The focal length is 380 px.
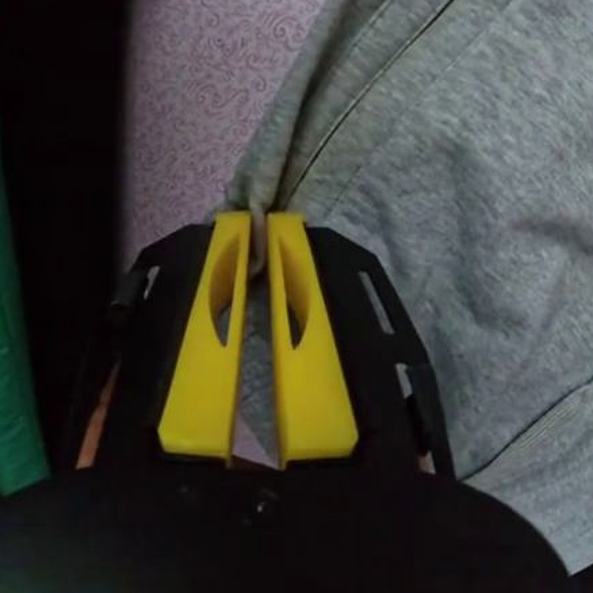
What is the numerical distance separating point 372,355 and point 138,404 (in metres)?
0.049

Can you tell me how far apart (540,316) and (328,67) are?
13.8 cm

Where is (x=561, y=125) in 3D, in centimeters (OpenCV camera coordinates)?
(10.1, -5.7, 11.5)

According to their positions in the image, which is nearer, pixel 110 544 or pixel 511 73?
pixel 110 544

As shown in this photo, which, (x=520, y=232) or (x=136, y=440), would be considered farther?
(x=520, y=232)

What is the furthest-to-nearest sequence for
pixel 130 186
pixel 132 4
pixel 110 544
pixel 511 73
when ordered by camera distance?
pixel 130 186, pixel 132 4, pixel 511 73, pixel 110 544

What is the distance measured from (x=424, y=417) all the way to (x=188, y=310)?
5.6 centimetres

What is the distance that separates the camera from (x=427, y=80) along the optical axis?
123 millimetres

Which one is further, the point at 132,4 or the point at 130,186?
the point at 130,186

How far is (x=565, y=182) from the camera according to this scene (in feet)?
0.403

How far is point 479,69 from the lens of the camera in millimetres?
116

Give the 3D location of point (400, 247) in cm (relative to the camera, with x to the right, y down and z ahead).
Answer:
(4.4, -2.0, 15.9)

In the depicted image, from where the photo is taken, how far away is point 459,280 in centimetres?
15.8

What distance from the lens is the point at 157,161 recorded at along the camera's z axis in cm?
19.8

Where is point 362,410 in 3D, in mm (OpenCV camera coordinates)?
(13, 23, 75)

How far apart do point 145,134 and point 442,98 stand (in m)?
0.155

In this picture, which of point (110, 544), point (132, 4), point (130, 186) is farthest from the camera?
point (130, 186)

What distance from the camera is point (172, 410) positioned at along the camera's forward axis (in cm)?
7.0

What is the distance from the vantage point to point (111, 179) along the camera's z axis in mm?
187

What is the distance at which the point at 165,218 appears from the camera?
21.4cm

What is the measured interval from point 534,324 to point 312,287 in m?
0.120

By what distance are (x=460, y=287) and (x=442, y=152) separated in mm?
58

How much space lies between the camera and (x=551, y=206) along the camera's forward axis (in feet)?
0.421
